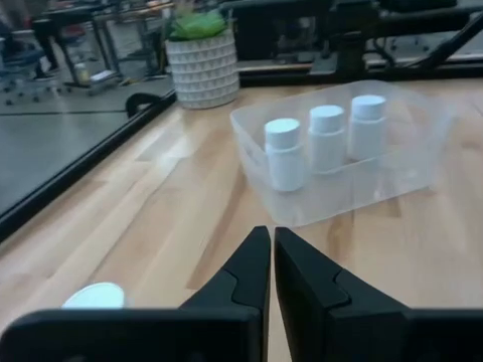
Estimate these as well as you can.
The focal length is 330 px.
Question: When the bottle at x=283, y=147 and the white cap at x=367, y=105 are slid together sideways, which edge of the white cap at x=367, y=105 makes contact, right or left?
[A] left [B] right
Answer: A

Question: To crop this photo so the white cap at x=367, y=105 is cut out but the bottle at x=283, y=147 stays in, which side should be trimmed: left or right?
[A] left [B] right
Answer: B

